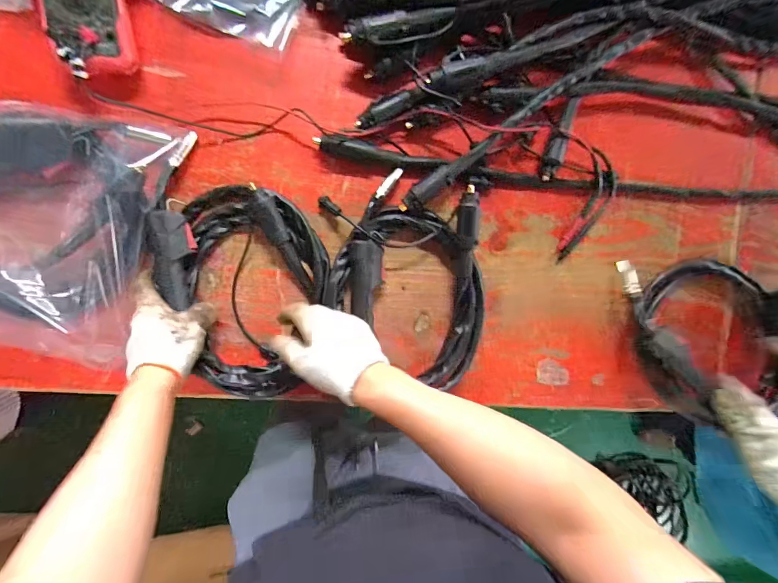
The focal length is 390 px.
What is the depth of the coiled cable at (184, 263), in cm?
54.6
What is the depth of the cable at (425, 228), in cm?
58.7
